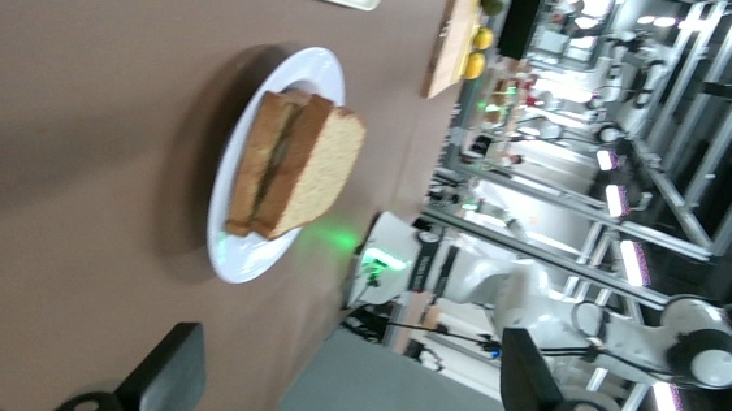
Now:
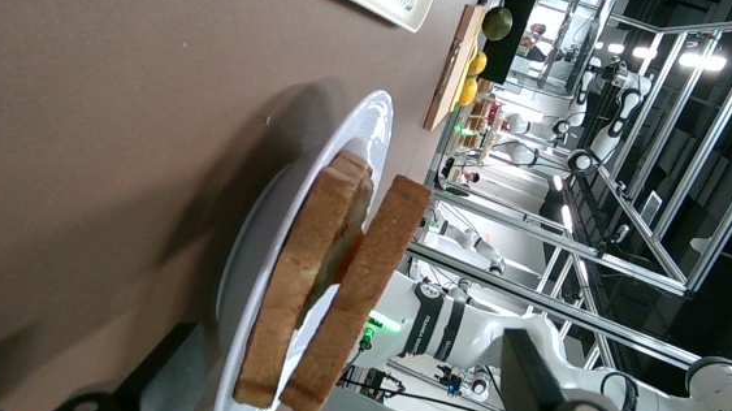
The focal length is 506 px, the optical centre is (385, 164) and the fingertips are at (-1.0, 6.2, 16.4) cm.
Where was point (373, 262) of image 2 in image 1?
[300, 144]
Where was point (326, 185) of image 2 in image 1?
[269, 99]
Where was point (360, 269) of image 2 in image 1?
[293, 150]
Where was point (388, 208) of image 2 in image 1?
[308, 113]
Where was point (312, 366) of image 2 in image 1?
[267, 208]
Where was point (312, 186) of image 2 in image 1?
[261, 100]
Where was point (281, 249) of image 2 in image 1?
[245, 138]
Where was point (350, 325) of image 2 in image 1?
[288, 183]
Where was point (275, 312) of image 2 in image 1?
[245, 176]
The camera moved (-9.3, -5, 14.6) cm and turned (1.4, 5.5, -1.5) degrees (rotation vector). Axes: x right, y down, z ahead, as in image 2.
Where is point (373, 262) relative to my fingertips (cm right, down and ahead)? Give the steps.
Match in image 1: (300, 144)
Lens distortion: small
Without the rotation = (300, 144) rotated by (-1.4, -5.5, 1.5) degrees = (250, 153)
Shift in x = 250 - 373 = -123 px
Pixels from centre = 250 - 385 = -135 px
Depth = (focal length × move right - pixels from centre × move ahead) / shift = (506 × (-9.3) - (-135) × 14.6) / (-123) = (-4705.8 - (-1971)) / (-123) = -2734.8 / (-123) = 22.2 cm
Right of the camera = (x - centre x) × depth / focal length = (373 - 385) × 22.2 / 506 = -0.5 cm
Down from the camera = (y - centre y) × depth / focal length = (262 - 164) × 22.2 / 506 = 4.3 cm
From the fingertips = (right, down, depth) - fingertips = (-0.5, 4.3, 22.2) - (-1.0, 6.2, 16.4) = (0.5, -1.9, 5.8) cm
Would the fingertips close on that exact spot? no
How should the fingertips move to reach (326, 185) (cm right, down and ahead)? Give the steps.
Match in image 1: (269, 99)
Lens distortion: small
Without the rotation = (269, 99) rotated by (-1.4, -5.5, 1.5) degrees = (219, 106)
Shift in x = 219 - 326 = -107 px
Pixels from centre = 219 - 385 = -166 px
Depth = (focal length × move right - pixels from centre × move ahead) / shift = (506 × (-9.3) - (-166) × 14.6) / (-107) = (-4705.8 - (-2423.6)) / (-107) = -2282.2 / (-107) = 21.3 cm
Right of the camera = (x - centre x) × depth / focal length = (326 - 385) × 21.3 / 506 = -2.5 cm
Down from the camera = (y - centre y) × depth / focal length = (185 - 164) × 21.3 / 506 = 0.9 cm
From the fingertips = (right, down, depth) - fingertips = (-2.5, 0.9, 21.3) - (-1.0, 6.2, 16.4) = (-1.5, -5.3, 4.9) cm
Would the fingertips close on that exact spot? no
